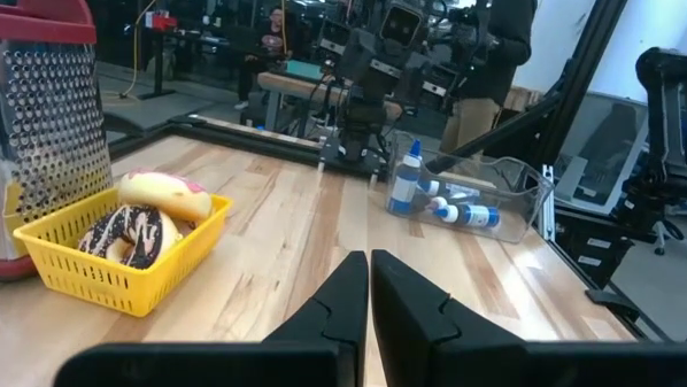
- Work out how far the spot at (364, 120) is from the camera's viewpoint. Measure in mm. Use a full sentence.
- The spot at (364, 120) appears at a camera distance of 711 millimetres.
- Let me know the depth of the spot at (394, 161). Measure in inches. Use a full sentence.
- The spot at (394, 161) appears at a camera distance of 24.3 inches.
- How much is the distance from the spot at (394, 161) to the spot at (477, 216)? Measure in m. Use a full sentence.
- The distance of the spot at (394, 161) from the spot at (477, 216) is about 0.162 metres.
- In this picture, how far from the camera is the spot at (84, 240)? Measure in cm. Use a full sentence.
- The camera sees the spot at (84, 240) at a depth of 31.3 centimetres.
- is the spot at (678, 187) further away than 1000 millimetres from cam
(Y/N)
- N
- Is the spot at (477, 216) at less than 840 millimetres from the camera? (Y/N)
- Y
